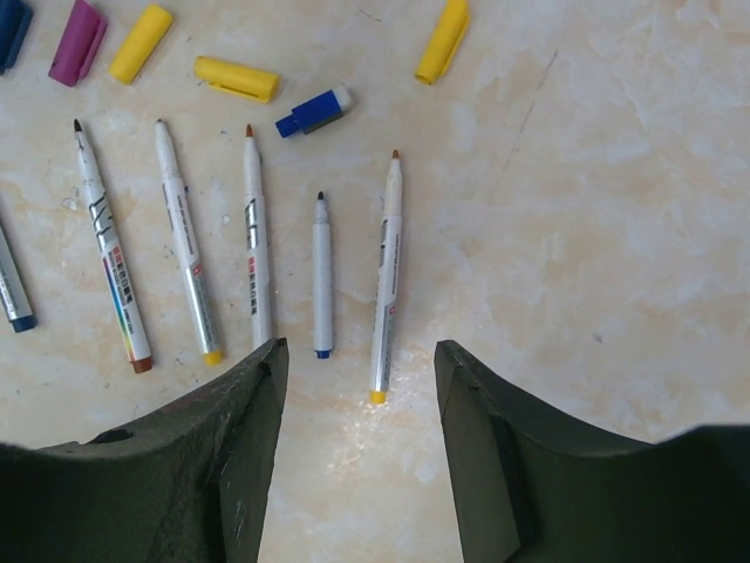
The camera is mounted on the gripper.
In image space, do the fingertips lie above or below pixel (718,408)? Above.
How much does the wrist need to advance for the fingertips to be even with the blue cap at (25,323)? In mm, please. About 61 mm.
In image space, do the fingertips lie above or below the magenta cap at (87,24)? Below.
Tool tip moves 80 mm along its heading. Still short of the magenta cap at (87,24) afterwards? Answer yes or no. yes
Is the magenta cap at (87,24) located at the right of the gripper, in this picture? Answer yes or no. no
